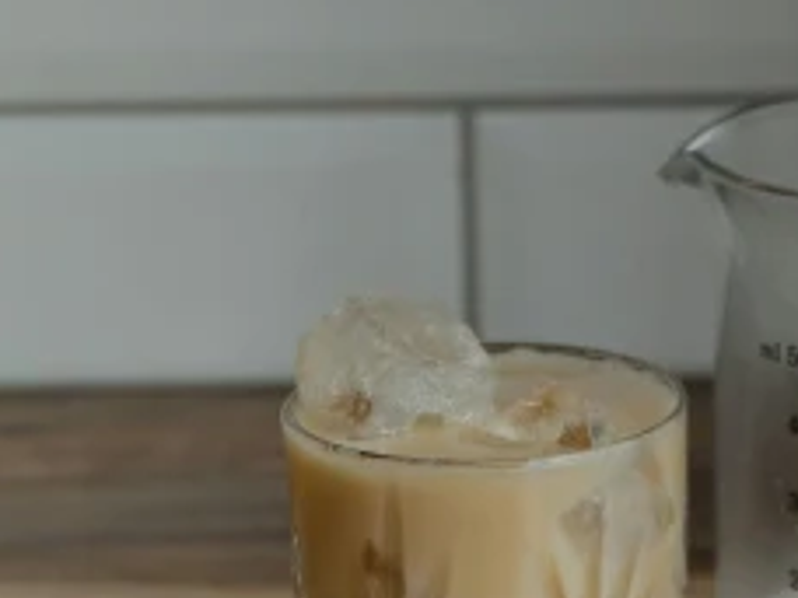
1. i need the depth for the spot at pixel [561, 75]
46 in
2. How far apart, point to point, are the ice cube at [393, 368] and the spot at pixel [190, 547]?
7 in
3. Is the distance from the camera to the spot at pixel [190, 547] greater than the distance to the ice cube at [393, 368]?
yes
